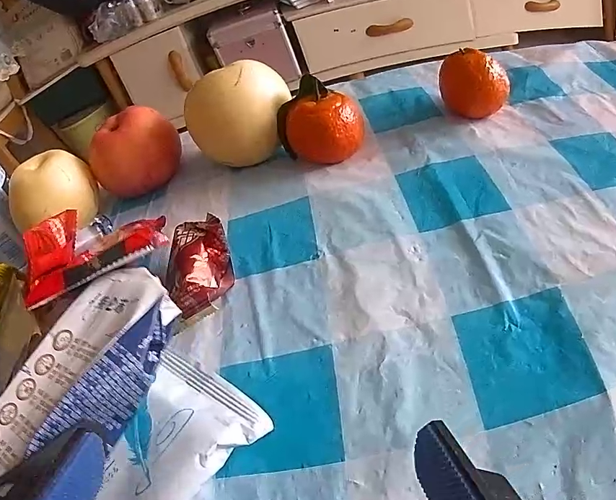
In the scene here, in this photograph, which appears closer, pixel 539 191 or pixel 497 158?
pixel 539 191

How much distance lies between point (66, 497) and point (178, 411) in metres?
0.093

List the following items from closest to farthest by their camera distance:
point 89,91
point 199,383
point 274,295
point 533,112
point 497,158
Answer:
point 199,383, point 274,295, point 497,158, point 533,112, point 89,91

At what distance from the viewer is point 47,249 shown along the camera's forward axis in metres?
0.217

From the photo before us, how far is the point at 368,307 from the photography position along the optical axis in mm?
206

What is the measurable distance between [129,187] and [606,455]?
13.81 inches

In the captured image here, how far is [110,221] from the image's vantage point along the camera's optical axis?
32.8cm

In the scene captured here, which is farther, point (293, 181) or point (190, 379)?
point (293, 181)

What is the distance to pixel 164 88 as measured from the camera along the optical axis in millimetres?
1277

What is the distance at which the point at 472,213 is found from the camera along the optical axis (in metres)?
0.232

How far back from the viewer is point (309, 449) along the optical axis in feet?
0.534

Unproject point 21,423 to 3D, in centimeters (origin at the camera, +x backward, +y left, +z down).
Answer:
(-14.1, 11.6, 6.8)

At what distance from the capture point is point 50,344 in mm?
172

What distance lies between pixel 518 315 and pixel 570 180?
4.25 inches

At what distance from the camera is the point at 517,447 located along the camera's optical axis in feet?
0.460

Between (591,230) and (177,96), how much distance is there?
4.325 feet

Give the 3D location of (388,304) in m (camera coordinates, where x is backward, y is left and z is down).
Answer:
(-0.205, -0.038, 0.025)

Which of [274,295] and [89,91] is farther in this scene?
[89,91]

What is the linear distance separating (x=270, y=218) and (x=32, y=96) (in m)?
1.449

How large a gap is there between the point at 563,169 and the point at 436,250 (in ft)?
0.353

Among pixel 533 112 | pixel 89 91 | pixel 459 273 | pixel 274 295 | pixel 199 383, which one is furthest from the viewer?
pixel 89 91

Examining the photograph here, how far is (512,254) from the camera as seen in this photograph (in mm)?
204

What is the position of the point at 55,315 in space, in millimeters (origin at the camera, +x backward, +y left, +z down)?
(-192, 125, 30)
